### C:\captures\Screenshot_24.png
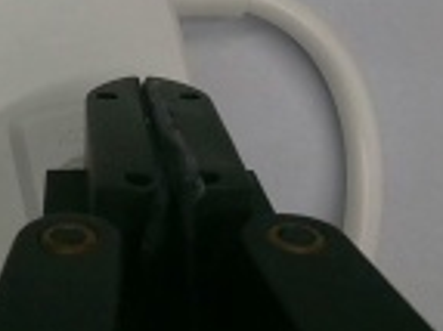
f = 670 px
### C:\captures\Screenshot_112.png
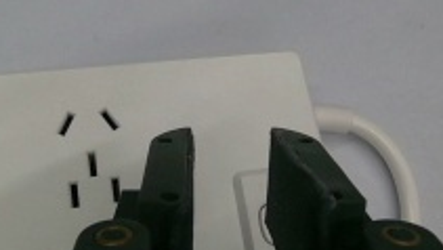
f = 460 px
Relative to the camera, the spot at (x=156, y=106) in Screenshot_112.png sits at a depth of 153 millimetres.
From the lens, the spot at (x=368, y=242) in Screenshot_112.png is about 76 millimetres away.
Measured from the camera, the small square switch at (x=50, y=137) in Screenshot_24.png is 110 millimetres away.
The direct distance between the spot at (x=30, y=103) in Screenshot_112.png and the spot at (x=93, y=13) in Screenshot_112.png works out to 59 millimetres.
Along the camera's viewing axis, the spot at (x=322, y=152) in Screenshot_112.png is 98 millimetres out.
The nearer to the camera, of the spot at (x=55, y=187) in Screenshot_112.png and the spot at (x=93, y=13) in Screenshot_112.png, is the spot at (x=55, y=187) in Screenshot_112.png.
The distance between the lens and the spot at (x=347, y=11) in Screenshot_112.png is 211 millimetres.
